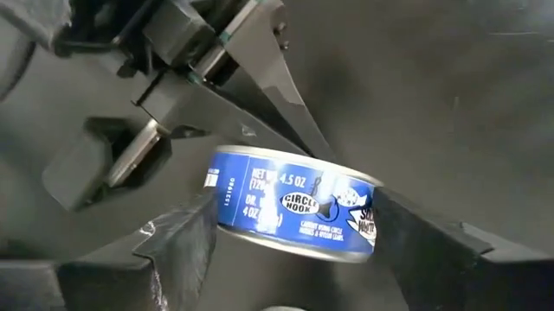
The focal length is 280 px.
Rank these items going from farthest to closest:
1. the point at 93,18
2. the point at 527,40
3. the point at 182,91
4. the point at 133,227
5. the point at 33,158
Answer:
the point at 33,158
the point at 133,227
the point at 527,40
the point at 182,91
the point at 93,18

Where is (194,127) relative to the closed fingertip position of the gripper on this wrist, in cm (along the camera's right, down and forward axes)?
(-4.5, -3.0, 1.1)

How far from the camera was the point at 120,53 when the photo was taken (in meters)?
0.11

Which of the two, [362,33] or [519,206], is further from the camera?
[362,33]

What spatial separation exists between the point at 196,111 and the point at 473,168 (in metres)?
0.15

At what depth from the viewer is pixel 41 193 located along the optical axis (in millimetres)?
250

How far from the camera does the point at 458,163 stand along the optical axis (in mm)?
161

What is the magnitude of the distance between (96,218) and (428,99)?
0.852 feet

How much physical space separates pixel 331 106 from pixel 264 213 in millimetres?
116

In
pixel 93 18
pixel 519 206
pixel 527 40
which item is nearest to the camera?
pixel 93 18

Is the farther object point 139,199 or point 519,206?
point 139,199

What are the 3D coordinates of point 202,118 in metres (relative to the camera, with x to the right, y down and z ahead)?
(-0.031, -0.015, 0.119)

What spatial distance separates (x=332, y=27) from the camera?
0.21 m

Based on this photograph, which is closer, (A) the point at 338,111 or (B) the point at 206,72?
(B) the point at 206,72

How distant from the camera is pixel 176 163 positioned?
0.22 m

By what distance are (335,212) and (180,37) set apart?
0.08 meters

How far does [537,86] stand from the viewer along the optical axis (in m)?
0.16

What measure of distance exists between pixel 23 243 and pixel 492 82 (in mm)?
374

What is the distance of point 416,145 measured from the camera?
17.0cm

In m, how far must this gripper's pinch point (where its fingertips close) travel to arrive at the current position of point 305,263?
0.08

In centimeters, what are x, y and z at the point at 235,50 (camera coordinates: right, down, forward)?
(-1.5, -4.0, 10.9)

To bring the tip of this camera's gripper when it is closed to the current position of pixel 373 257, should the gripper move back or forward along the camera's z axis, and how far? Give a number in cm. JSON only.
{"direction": "forward", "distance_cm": 5.2}

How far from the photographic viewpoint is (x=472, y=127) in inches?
6.44

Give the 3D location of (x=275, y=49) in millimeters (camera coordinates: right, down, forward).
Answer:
(0, -43, 115)

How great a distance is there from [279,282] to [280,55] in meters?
0.13

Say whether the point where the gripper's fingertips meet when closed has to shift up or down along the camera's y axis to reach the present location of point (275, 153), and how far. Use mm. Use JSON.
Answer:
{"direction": "up", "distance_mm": 19}

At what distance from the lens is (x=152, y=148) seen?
157 mm
